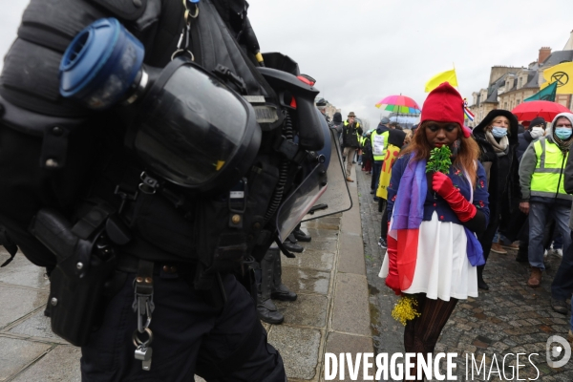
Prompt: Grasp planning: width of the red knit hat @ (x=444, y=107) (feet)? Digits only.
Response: 0.8

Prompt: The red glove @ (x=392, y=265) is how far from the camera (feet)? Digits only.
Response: 9.4

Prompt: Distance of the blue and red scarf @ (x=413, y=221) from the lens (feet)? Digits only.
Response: 9.0

